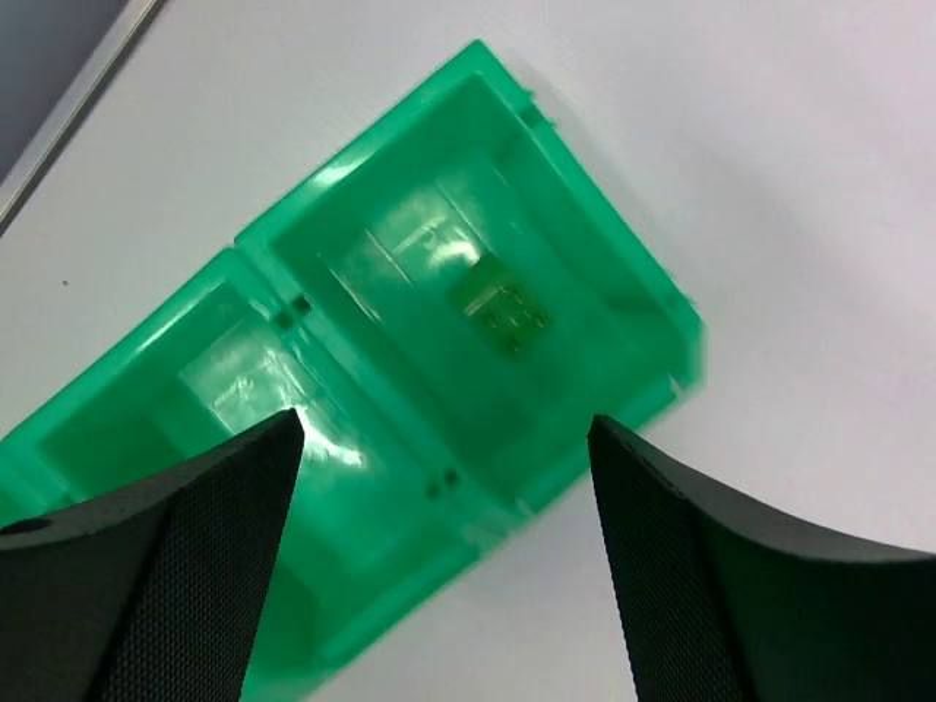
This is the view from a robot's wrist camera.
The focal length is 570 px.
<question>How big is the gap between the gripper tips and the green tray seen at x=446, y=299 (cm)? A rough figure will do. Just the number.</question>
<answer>15</answer>
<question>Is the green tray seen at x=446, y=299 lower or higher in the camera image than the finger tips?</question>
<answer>higher</answer>
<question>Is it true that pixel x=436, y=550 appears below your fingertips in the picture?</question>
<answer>yes</answer>
